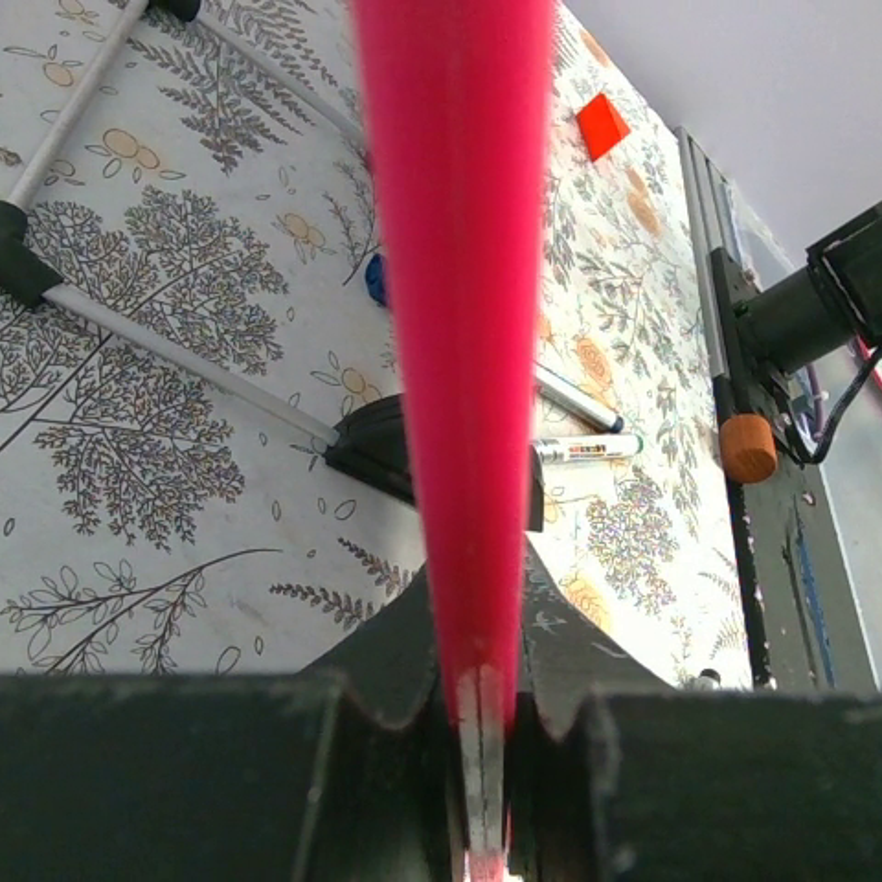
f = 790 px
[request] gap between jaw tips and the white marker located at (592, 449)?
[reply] It measures 19.6 cm.
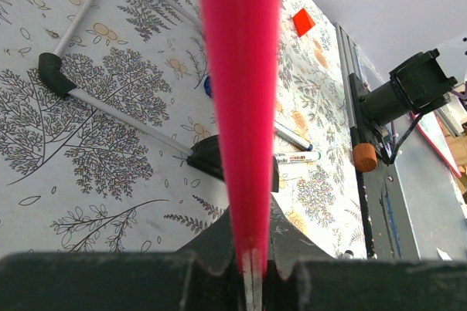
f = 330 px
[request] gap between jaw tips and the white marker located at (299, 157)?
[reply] It measures 19.7 cm.
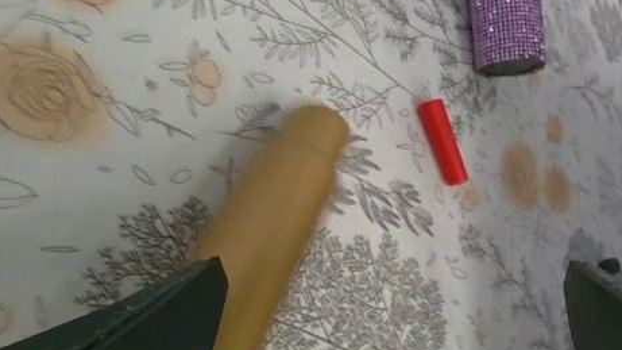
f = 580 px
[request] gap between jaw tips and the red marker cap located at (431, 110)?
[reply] It measures 13.5 cm.
